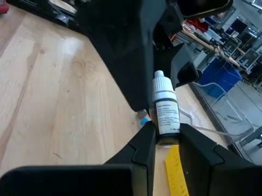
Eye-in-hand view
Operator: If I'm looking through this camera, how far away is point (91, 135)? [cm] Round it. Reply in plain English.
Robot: The distance between the lens and point (91, 135) is 29 centimeters.
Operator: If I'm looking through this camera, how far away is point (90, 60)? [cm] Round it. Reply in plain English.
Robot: The distance between the lens and point (90, 60) is 45 centimeters.
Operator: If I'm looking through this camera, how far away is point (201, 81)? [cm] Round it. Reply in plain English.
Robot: The distance between the lens and point (201, 81) is 327 centimeters.
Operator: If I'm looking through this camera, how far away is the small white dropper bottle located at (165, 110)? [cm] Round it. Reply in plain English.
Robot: The distance between the lens and the small white dropper bottle located at (165, 110) is 9 centimeters.
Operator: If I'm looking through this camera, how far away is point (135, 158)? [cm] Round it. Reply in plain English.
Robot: The distance between the lens and point (135, 158) is 6 centimeters.
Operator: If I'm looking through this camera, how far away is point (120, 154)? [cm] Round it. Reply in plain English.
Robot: The distance between the lens and point (120, 154) is 7 centimeters.
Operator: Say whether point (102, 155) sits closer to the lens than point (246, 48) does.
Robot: Yep
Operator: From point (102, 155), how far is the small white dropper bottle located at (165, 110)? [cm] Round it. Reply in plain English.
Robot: A string stretched from point (102, 155) to the small white dropper bottle located at (165, 110) would measure 20 centimeters.
